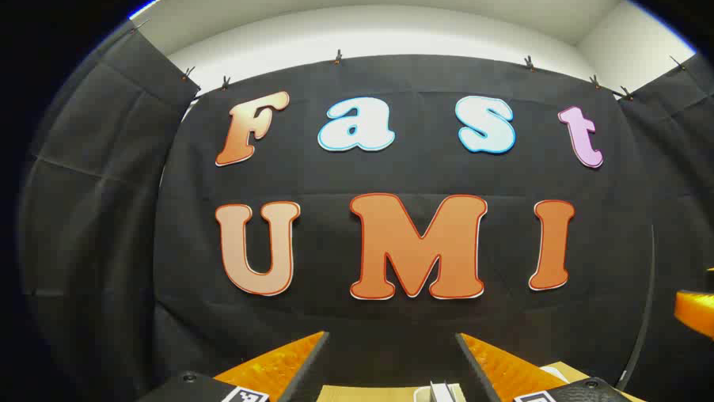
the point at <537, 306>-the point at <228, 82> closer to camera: point at <537, 306>
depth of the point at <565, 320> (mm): 548
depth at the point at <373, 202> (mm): 714
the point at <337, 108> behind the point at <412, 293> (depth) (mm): 169
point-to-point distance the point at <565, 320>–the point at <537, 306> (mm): 166
